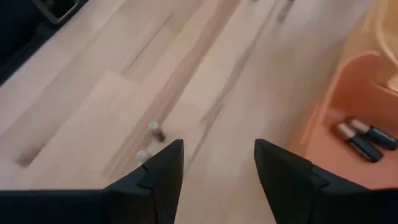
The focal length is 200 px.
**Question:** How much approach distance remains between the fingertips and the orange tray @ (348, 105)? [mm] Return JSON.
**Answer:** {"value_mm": 95}

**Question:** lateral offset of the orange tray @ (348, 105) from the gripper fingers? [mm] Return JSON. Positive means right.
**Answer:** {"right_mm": 139}

